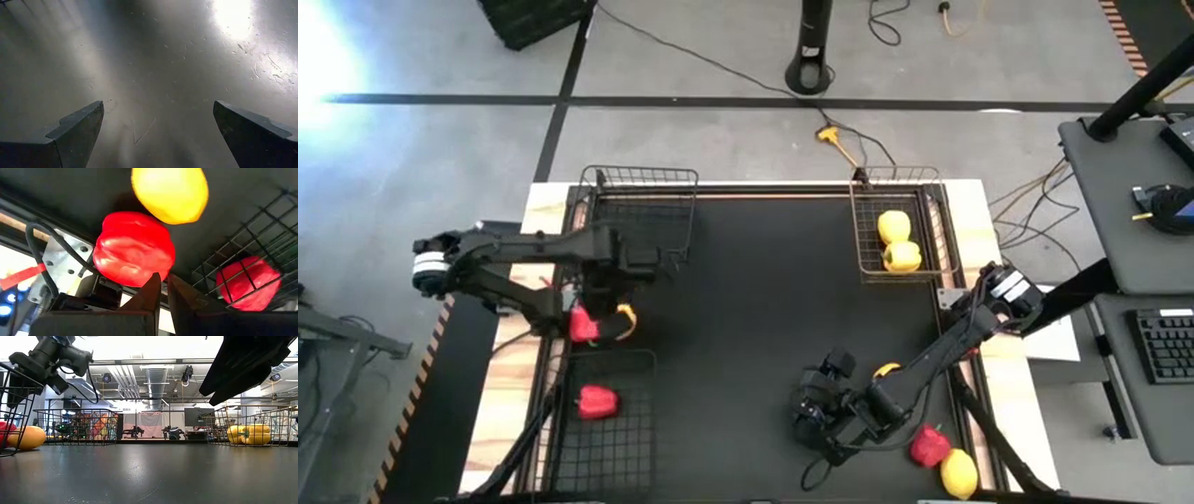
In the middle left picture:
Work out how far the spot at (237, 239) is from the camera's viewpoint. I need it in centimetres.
approximately 22 cm

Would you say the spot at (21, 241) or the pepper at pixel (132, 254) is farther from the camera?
the spot at (21, 241)

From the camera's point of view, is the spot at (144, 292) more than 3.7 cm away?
yes

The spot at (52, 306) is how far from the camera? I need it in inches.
approximately 5 in

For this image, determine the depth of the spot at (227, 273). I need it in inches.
approximately 9 in

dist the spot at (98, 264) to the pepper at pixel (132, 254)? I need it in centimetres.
approximately 4 cm

